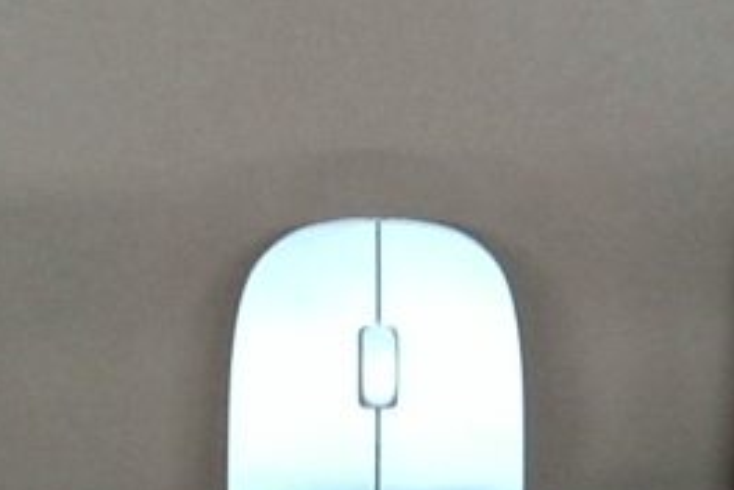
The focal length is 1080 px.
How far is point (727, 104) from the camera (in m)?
0.22
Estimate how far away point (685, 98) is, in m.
0.22
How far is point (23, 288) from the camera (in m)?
0.22
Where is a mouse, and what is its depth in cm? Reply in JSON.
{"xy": [373, 349], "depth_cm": 19.9}
